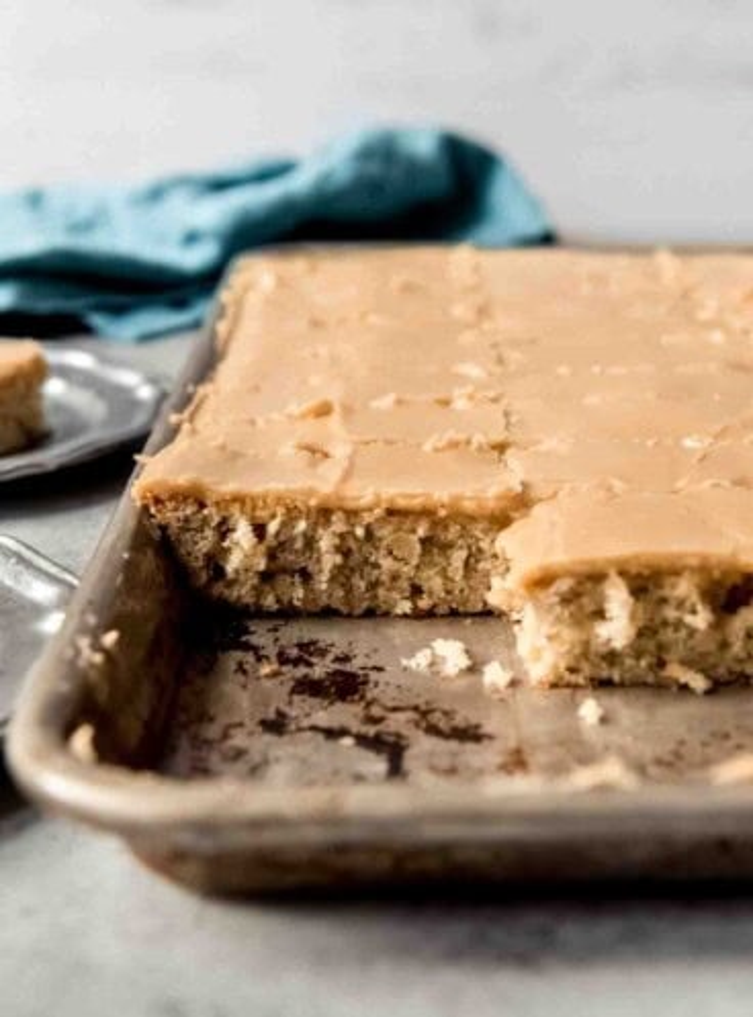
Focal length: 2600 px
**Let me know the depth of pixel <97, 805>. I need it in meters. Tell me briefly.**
The camera is separated from pixel <97, 805> by 0.466 m.

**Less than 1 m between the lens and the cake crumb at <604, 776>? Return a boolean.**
true

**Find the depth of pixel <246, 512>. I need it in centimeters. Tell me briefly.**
The distance between the lens and pixel <246, 512> is 61.3 cm.

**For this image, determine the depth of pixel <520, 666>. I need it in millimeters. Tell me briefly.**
The camera is separated from pixel <520, 666> by 588 mm.

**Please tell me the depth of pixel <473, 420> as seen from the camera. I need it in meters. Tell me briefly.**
The distance from the camera to pixel <473, 420> is 0.657 m.

